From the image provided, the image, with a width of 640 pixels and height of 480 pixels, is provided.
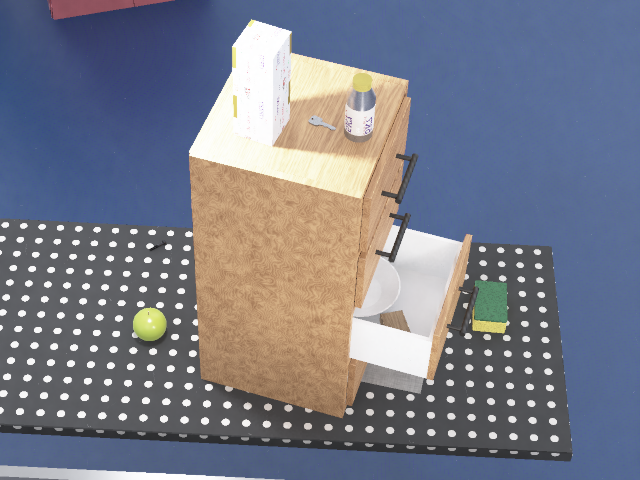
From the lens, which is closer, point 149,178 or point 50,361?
point 50,361

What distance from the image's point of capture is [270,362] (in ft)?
8.020

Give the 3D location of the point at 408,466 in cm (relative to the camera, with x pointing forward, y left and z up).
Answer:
(325.6, -21.4, -54.7)

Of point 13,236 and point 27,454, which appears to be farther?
point 27,454

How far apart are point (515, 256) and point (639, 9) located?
1.952m

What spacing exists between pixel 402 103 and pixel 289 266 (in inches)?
12.89

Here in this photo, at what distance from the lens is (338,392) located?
2.448m

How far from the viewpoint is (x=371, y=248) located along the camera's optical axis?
2223mm

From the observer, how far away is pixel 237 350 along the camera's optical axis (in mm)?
2449

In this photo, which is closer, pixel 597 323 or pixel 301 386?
pixel 301 386

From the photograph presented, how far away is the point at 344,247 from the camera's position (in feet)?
7.055

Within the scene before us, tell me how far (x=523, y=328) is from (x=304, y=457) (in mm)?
824

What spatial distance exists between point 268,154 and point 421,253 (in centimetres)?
49.2

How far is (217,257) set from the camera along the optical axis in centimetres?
226.8

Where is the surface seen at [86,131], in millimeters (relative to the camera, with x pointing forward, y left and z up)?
(3976, 689, 320)

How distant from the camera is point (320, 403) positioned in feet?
8.173

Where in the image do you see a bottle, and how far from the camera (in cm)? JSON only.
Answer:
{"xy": [360, 109], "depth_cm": 208.3}

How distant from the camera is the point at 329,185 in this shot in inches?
81.56
